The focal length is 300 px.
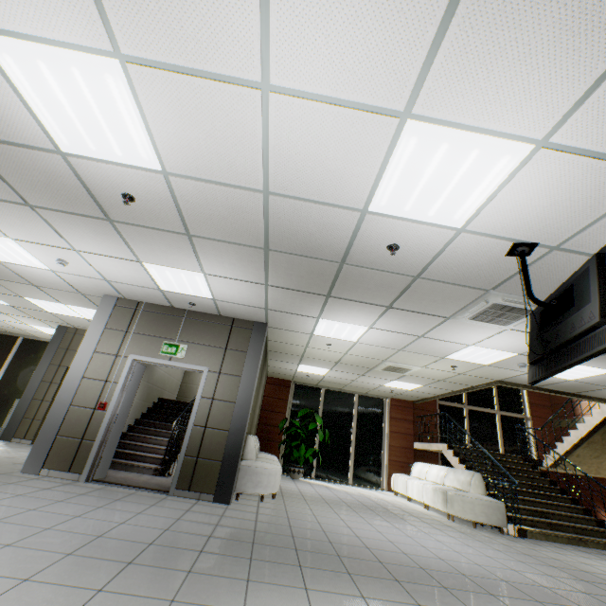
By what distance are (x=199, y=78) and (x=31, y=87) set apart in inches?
55.8

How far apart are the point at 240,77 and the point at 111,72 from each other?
95 cm

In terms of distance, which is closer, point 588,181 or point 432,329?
point 588,181

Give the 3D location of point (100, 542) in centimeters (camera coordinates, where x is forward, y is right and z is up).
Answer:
(285, -190, -225)

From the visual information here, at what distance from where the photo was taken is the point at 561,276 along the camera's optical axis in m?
3.51

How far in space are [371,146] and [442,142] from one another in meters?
0.52

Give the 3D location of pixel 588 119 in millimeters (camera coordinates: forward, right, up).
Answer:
(1984, 1870, 1200)

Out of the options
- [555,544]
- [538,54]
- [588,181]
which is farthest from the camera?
[555,544]

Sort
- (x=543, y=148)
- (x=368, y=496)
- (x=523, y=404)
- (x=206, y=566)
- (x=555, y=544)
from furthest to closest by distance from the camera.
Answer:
(x=523, y=404) → (x=368, y=496) → (x=555, y=544) → (x=206, y=566) → (x=543, y=148)

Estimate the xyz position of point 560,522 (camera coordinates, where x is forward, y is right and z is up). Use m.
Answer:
(6.89, 5.85, -4.99)

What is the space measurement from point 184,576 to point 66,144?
3916 mm

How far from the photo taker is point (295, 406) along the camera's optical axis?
1192 cm

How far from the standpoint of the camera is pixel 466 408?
12547mm

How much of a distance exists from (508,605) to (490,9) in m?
4.75

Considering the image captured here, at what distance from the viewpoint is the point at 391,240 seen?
11.1 feet

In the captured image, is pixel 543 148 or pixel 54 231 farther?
pixel 54 231

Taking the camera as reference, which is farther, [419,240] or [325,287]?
[325,287]

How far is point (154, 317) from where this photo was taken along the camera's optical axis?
626 cm

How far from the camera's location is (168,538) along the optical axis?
3203 mm

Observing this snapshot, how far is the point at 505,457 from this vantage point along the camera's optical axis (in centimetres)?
952

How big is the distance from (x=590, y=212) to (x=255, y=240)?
10.8 ft

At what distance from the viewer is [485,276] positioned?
3730 millimetres

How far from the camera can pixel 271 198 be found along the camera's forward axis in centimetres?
306
